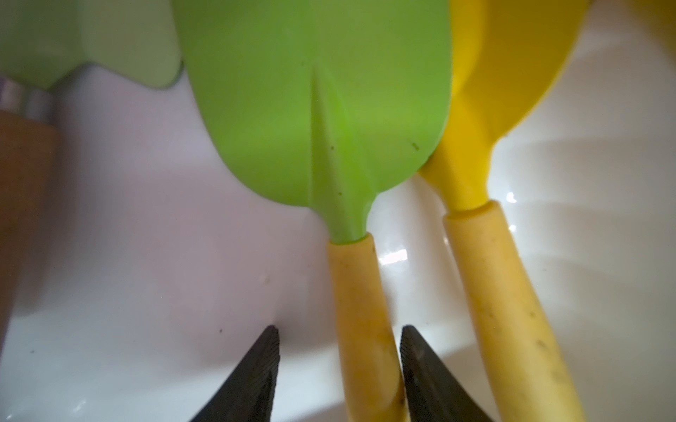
Question: closest to cam between the surface at [176, 306] and the yellow shovel located at [512, 292]? Return JSON.
Answer: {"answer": "yellow shovel located at [512, 292]"}

Question: How far back from the lens is the green shovel located at [322, 121]? Measure in cm. Return JSON.
Answer: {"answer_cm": 6.7}

Question: Please report the distance between the lens and the surface at [573, 173]. Measure in cm. Return JSON.
Answer: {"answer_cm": 7.5}

